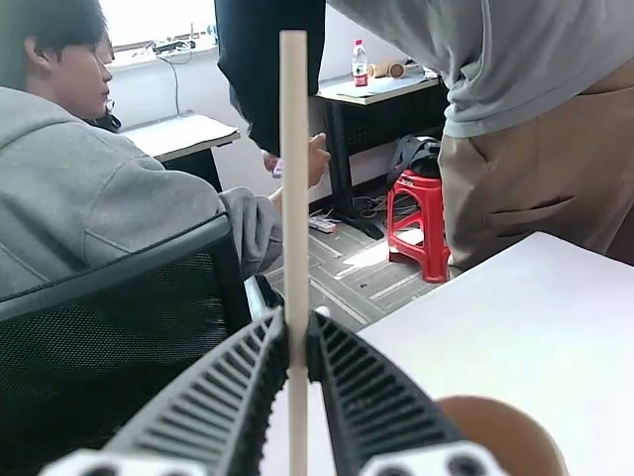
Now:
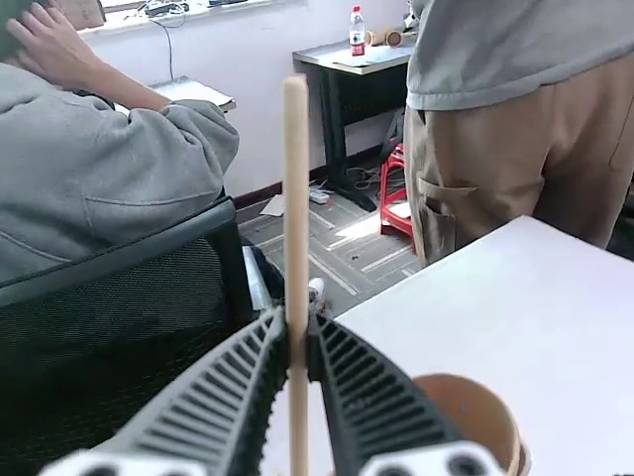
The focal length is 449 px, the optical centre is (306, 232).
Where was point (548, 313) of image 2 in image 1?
[573, 329]
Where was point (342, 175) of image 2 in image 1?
[348, 203]
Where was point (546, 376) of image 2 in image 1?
[576, 397]
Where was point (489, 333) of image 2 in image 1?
[511, 352]
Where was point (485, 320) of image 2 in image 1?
[505, 338]
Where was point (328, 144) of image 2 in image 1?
[333, 174]
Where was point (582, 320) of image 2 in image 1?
[611, 336]
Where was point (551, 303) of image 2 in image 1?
[575, 319]
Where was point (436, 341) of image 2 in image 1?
[452, 361]
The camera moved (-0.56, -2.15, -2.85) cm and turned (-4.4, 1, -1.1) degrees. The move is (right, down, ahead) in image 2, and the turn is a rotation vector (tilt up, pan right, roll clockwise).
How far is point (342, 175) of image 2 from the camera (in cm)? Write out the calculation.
In image 1: (348, 203)
Lens distortion: small
With the camera's turn undone = (348, 203) rotated by (4.4, -1, 1.1) degrees = (341, 169)
Disparity in y = 169 - 175 = -6 px, too small to triangulate
Depth ≈ 228.6 cm
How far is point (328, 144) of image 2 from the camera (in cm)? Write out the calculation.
In image 1: (333, 174)
Lens distortion: small
With the camera's turn undone = (333, 174) rotated by (4.4, -1, 1.1) degrees = (327, 139)
Disparity in y = 139 - 144 = -5 px, too small to triangulate
Depth ≈ 225.7 cm
